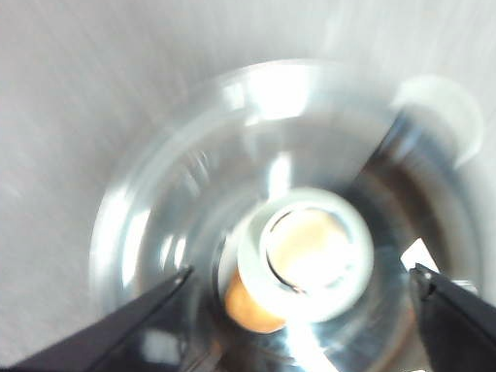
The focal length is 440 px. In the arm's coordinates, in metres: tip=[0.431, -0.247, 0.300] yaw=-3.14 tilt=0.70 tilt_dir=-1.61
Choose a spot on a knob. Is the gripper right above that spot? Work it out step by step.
Knob: pixel (303, 266)
Where the gripper would land: (297, 307)
Gap right in the picture ≈ 0.002 m
Gap up in the picture ≈ 0.018 m
Picture right, in the arm's axes = (cos(yaw), sin(yaw)) = (cos(-3.14), sin(-3.14)) = (-1.000, -0.002)
Picture up, in the arm's axes = (-sin(yaw), cos(yaw)) = (0.002, -1.000)
Move = gap right × picture right + gap up × picture up = 0.002 × (-1.000, -0.002) + 0.018 × (0.002, -1.000) = (-0.002, -0.018) m
Goal = tip + move = (0.431, -0.247) + (-0.002, -0.018) = (0.429, -0.265) m
Distance to move = √((-0.002)² + (-0.018)²) = 0.018 m
Lined up (within 0.02 m)? 0.018 < 0.02, so yes
